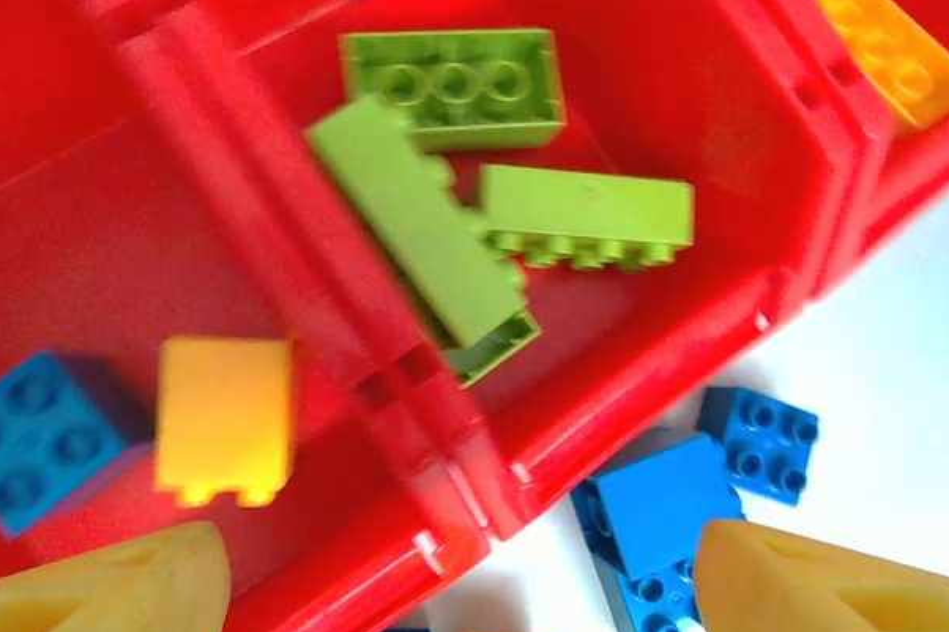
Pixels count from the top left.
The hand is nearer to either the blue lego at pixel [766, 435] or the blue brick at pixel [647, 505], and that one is the blue brick.
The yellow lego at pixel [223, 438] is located three inches from the end effector's fingertips.
